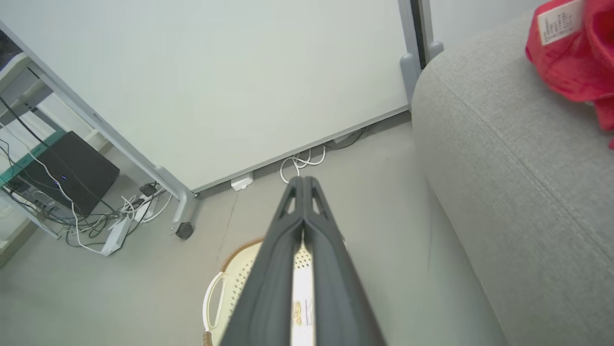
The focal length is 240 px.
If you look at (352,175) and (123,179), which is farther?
(123,179)

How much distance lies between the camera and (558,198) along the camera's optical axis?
6.91 inches

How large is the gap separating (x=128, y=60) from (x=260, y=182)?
1.886ft

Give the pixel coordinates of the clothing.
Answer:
(570,52)

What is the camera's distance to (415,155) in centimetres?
71.1

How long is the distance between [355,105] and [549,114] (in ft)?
1.908

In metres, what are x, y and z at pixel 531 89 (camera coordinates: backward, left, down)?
(-0.235, -0.239, -0.087)

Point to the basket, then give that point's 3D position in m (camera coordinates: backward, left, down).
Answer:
(225, 283), at (-0.511, 0.175, 0.246)

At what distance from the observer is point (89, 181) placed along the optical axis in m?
1.645

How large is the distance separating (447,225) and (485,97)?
35.3 cm

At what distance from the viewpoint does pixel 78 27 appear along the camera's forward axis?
582mm

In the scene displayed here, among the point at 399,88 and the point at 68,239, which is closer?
the point at 399,88

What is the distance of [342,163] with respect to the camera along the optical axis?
32.72 inches

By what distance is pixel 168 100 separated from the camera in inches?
28.77

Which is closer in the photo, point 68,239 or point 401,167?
point 401,167

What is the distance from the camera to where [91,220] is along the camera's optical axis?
1469 millimetres

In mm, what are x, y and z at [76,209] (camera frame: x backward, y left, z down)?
(-1468, 1491, 248)

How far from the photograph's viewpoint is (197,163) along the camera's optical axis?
0.905m

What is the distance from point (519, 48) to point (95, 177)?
2.344 metres
